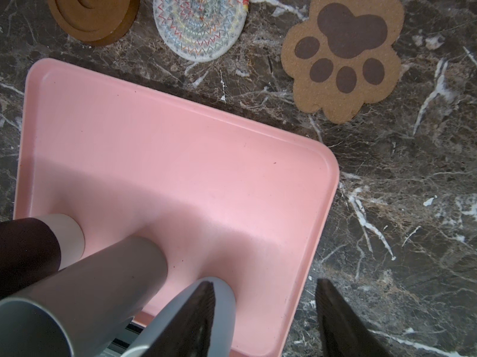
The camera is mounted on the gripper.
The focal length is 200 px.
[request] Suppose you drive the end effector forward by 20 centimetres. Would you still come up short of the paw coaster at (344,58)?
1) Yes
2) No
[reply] 2)
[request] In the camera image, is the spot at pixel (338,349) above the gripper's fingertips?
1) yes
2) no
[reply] 2)
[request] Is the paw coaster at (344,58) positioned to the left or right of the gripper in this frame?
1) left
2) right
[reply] 2)
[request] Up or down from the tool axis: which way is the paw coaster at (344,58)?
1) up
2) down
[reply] 1)
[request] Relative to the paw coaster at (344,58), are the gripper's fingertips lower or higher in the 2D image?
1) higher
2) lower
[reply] 2)
